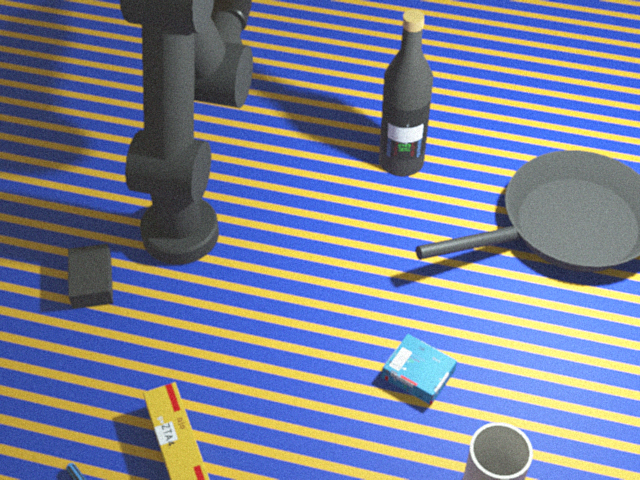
<question>Does the box near <419, 369> have a width larger than 0.2 m? True or false?</question>
<answer>False.</answer>
<question>Give me the range from the camera to the box near <419, 369>. Give it in meters. No need to be exact. Just the number.</question>
<answer>1.4</answer>
<question>Tell me if the bottle would slide into a 0.2 m opening without touching the sides. True or false?</question>
<answer>True.</answer>
